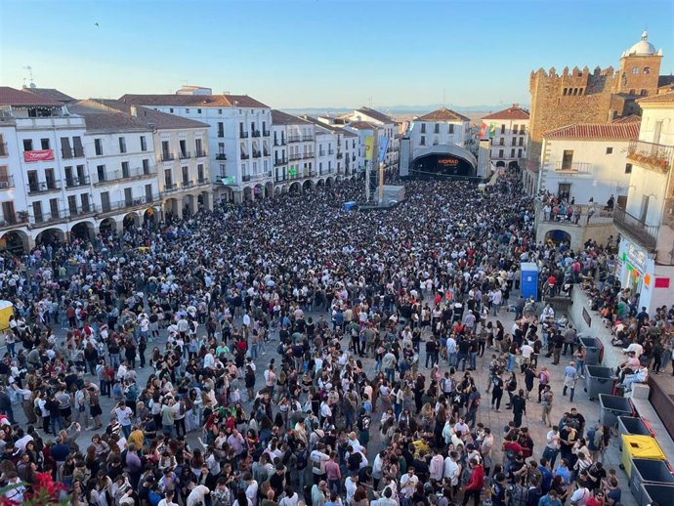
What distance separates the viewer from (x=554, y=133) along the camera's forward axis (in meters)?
33.7

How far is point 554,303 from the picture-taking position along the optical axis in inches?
809

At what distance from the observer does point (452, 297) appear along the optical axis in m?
19.3

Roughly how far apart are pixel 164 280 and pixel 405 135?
181 feet

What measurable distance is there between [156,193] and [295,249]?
62.3ft

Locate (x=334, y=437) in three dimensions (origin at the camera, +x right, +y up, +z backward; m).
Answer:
(-0.05, -3.64, -10.05)

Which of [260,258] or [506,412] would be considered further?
[260,258]

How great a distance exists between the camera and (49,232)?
32.8 meters

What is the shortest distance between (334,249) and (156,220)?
20.1 meters

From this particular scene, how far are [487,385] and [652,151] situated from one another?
1158cm

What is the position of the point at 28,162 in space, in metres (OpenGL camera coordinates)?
(-18.40, 5.40, -30.39)

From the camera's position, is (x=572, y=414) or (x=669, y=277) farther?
(x=669, y=277)

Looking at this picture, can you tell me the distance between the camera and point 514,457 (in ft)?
31.4

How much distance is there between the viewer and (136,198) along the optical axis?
124 feet

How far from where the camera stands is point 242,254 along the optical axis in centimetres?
2548

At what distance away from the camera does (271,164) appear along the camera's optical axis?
2031 inches

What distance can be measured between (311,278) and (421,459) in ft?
40.7

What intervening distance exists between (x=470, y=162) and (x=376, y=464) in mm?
59925

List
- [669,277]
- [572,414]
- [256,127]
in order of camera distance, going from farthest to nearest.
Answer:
[256,127]
[669,277]
[572,414]

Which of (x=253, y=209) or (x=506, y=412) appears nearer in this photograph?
(x=506, y=412)

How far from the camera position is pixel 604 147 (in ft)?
106

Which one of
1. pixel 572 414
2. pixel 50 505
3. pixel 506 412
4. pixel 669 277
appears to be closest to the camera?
pixel 50 505

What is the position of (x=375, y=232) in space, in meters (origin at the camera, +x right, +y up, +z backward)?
(2.33, 1.21, -30.75)
